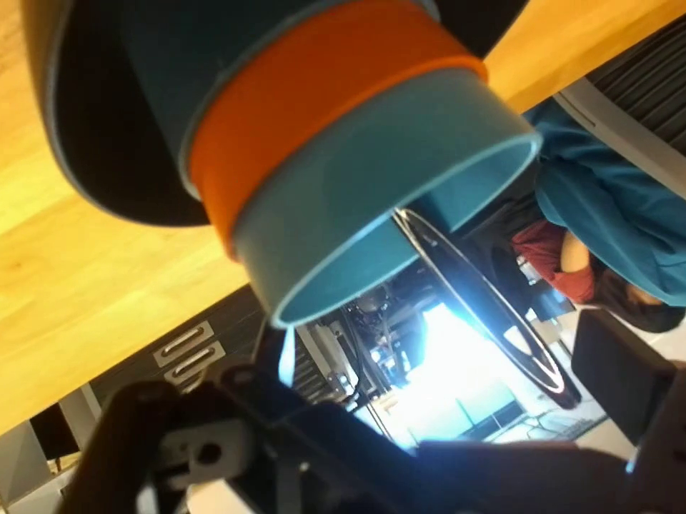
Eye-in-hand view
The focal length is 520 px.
the orange-red cup near (325,103) distance from lens (m) = 0.10
the light blue cup near (372,168) depth (from camera) (m) = 0.10
the light blue cup near (372,168) to the spot at (446,450) dist (m) = 0.05
lens-to-spot at (576,71) distance (m) = 0.55
relative depth the spot at (179,447) wrt the spot at (446,450) (m) = 0.02
